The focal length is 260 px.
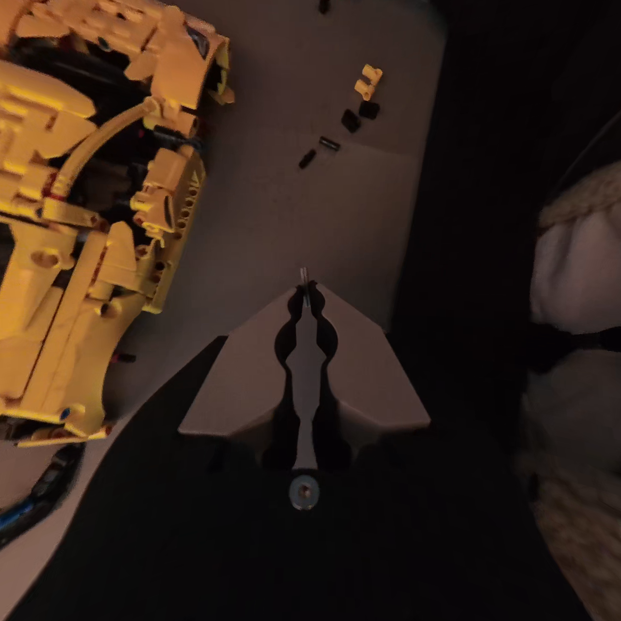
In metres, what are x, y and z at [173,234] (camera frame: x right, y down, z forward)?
(-0.089, -0.049, 0.169)

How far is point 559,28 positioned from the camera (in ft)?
0.67

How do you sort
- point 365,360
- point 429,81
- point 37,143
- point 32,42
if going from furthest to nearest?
point 429,81
point 32,42
point 37,143
point 365,360

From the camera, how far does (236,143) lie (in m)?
0.19

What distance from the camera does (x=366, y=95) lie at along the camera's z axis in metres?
0.21

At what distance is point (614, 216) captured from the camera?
0.17m

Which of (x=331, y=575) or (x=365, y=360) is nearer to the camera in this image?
(x=331, y=575)

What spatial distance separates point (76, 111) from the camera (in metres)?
0.11

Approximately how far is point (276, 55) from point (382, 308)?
8.60 inches

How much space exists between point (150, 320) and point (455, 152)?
253mm

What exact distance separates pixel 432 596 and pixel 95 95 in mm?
228

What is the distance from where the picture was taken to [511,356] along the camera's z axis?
0.18m

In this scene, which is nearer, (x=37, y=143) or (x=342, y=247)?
(x=37, y=143)

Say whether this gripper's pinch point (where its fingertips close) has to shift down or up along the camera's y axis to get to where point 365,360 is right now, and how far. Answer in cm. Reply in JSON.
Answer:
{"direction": "down", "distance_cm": 3.1}

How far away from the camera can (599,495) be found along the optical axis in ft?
0.42

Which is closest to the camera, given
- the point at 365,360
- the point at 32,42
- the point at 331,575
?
the point at 331,575

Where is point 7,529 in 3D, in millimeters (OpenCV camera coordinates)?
(-156, 113, 134)

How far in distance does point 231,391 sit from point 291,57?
26.6cm

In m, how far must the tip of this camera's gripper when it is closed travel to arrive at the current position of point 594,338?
0.18

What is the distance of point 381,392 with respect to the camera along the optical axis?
74 mm

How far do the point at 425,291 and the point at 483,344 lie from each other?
53 mm

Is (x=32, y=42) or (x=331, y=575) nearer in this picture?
(x=331, y=575)

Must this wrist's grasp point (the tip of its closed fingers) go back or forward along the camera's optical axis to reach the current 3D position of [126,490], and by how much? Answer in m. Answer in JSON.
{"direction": "back", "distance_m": 0.100}

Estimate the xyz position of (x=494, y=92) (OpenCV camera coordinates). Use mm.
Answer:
(151, -180, 215)

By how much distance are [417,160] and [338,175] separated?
0.07m

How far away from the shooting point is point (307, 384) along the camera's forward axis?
0.580 feet

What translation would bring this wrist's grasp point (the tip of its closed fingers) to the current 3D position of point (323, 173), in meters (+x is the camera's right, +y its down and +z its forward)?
(0.010, -0.091, 0.049)
